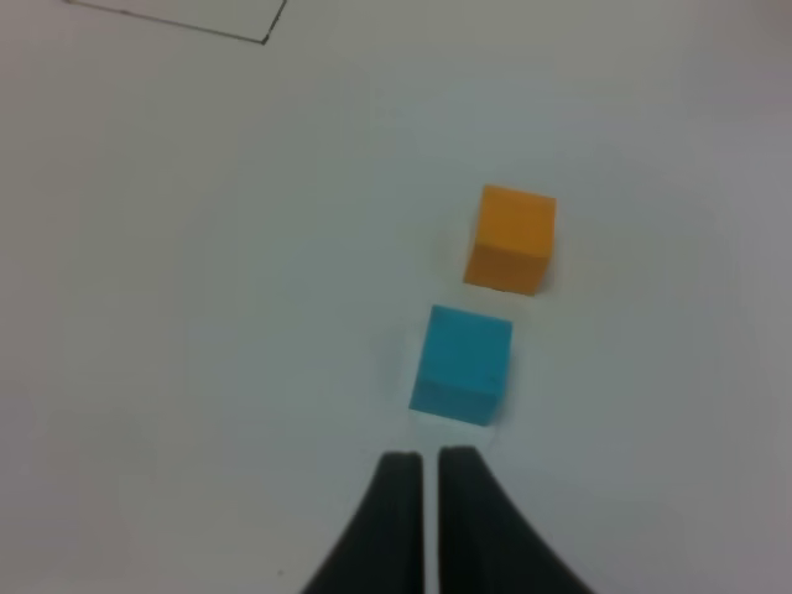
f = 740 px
(1) How far must the jaws travel forward to reach the level of the blue cube seen at (460,361)? (Unit: millimeters)
Solution: roughly 211 mm
(2) What's the sideways correction so the jaws line up with the orange cube seen at (510,239)? (Unit: millimeters)
Solution: 57 mm right
(3) How far ahead of the fingertips is the orange cube seen at (510,239), measured along the gripper's pointing direction? (Unit: millimeters)
Solution: roughly 268 mm
(4) If I wanted my jaws lined up with the blue cube seen at (460,361), how far would I slide sideways? (Unit: millimeters)
Solution: 28 mm right
